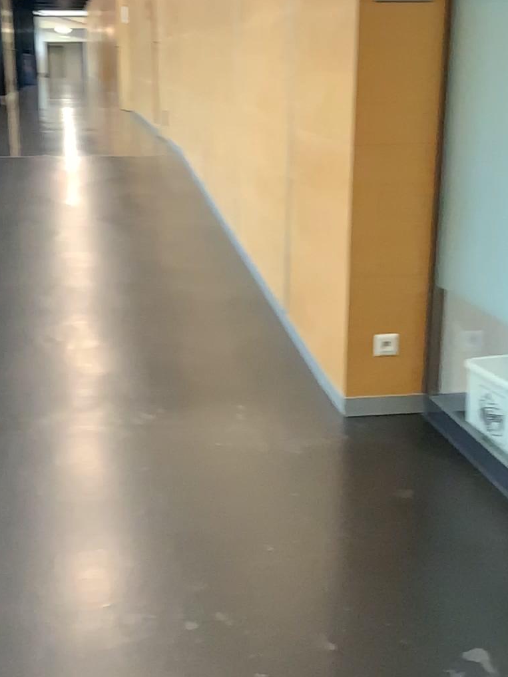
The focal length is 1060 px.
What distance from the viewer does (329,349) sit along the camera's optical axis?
4253mm

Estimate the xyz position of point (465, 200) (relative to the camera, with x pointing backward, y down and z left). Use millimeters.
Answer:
(-4080, -525, -801)

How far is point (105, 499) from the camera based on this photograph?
3392mm

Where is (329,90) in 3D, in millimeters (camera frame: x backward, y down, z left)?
(-4102, -950, -291)

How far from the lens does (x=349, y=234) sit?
401 centimetres

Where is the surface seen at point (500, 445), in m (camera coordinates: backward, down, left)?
(-3.53, 0.35, -0.81)

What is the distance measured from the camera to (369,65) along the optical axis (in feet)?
12.7

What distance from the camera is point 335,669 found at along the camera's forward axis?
2.47 metres

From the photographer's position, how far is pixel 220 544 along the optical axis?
3105 millimetres

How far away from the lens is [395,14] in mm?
3848

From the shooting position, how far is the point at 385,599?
9.19ft

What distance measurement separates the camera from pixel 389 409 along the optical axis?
13.8 feet
